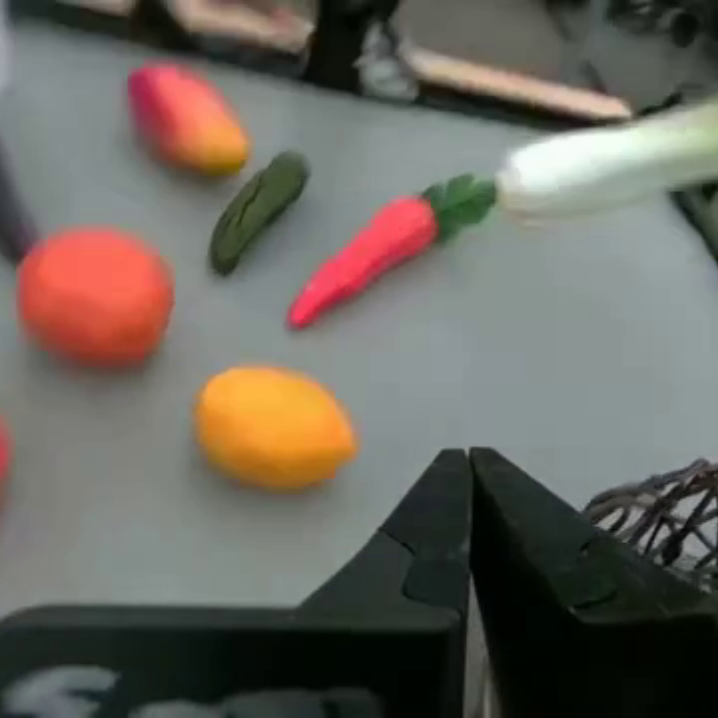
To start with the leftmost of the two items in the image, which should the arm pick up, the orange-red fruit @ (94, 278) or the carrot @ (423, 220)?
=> the orange-red fruit
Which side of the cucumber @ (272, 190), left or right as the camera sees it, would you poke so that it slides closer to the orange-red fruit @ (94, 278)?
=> right
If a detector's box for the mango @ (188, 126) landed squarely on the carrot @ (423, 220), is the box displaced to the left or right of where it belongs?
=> right
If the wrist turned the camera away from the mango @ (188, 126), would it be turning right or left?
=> right
